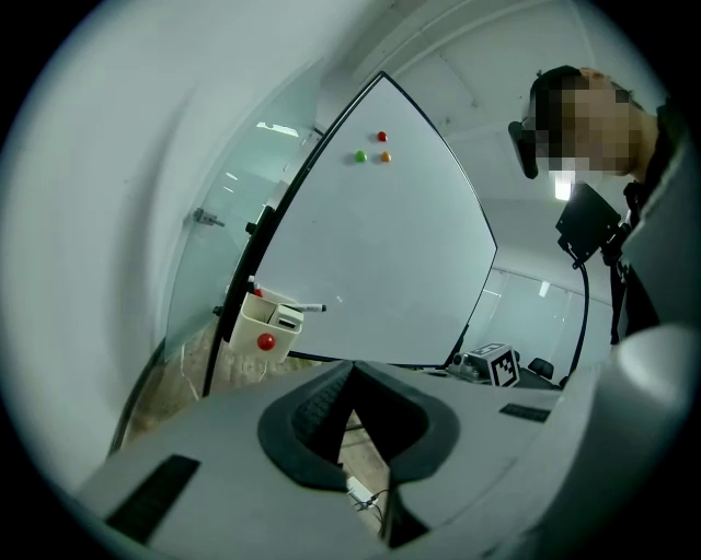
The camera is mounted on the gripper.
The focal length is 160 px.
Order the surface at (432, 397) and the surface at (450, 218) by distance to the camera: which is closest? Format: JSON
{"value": "surface at (432, 397)"}

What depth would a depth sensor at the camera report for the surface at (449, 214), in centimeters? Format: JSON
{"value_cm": 57.2}

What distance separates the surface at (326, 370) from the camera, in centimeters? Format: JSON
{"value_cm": 9.1}

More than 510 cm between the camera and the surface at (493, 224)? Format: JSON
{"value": false}

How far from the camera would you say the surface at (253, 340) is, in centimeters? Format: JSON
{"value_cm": 26.3}

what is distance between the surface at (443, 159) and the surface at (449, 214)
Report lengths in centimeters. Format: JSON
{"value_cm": 21.7}

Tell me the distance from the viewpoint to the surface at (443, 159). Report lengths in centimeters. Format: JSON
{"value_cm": 48.9}

